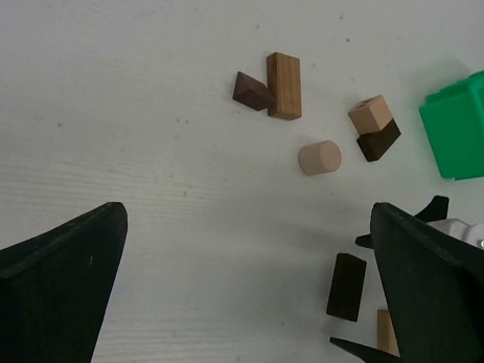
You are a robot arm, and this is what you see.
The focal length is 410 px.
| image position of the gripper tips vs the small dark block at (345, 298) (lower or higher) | higher |
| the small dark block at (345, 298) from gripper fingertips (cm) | 28 |
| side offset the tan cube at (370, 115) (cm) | 12 right |
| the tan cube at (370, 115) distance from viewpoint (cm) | 43 |
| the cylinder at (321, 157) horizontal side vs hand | right |
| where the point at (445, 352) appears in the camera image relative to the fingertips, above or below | below |
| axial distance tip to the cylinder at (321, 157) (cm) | 17 |
